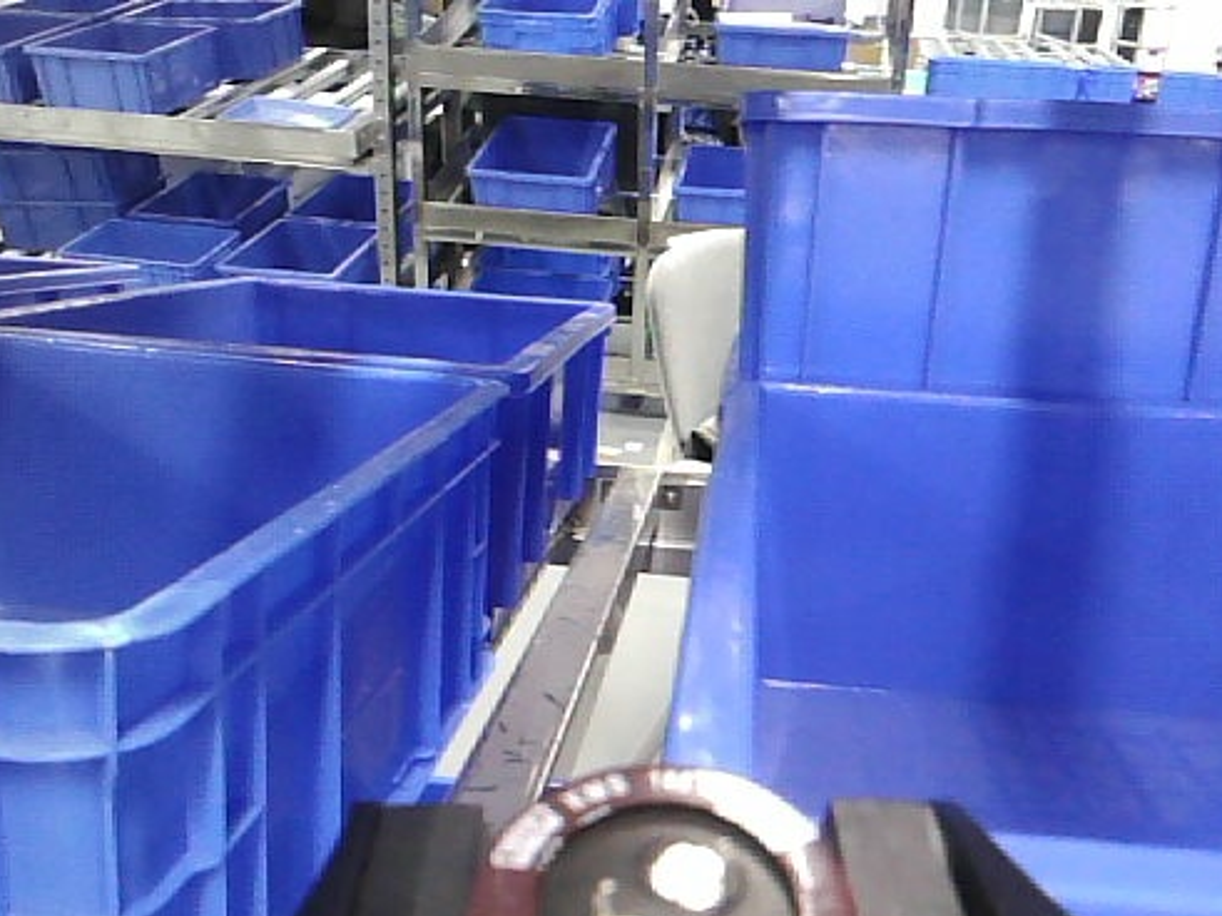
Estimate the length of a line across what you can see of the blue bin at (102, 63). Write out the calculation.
Real size ≈ 36.2 cm
Edge pixels: (30, 58), (216, 72)
Apparent size = √((216 − 30)² + (72 − 58)²) = 187 px
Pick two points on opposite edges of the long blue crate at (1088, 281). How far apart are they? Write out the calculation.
Real size ≈ 14.1 cm
Edge pixels: (1083, 398), (1097, 105)
Apparent size = √((1097 − 1083)² + (398 − 105)²) = 293 px
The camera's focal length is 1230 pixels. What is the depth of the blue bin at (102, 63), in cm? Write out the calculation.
Distance from the camera = focal length × real size ÷ apparent size = 1230 × 36.2 ÷ 187 = 238.1 cm
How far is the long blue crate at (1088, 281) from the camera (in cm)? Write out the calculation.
Distance from the camera = focal length × real size ÷ apparent size = 1230 × 14.1 ÷ 293 = 59.2 cm
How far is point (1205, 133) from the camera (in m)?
0.594
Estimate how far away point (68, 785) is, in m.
0.284
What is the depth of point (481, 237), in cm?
261.3
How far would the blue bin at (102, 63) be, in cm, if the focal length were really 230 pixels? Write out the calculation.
Distance from the camera = focal length × real size ÷ apparent size = 230 × 36.2 ÷ 187 = 44.5 cm
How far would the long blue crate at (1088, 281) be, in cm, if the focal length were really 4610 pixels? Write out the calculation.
Distance from the camera = focal length × real size ÷ apparent size = 4610 × 14.1 ÷ 293 = 221.8 cm
